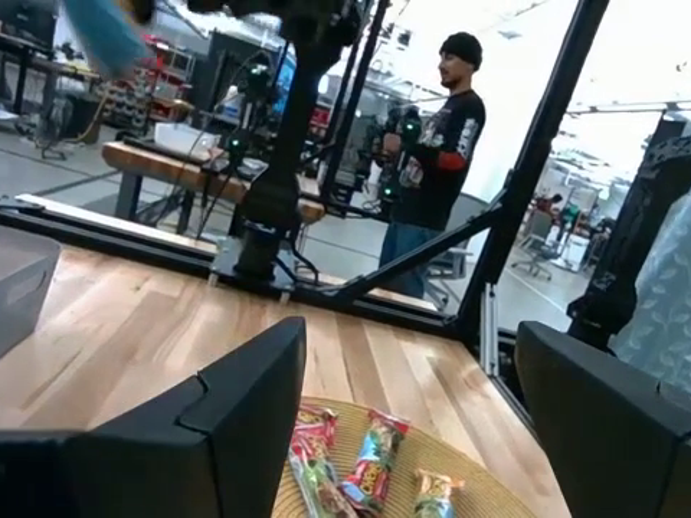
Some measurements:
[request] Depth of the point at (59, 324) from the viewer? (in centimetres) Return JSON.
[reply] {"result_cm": 48.9}
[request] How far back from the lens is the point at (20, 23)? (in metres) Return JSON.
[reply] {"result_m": 4.415}
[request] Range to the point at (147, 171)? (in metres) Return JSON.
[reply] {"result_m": 1.745}
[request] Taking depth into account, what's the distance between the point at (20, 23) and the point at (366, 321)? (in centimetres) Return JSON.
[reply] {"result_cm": 520.2}
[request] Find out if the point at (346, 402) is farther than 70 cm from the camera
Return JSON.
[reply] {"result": false}
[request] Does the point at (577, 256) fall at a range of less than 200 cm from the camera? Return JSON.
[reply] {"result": false}
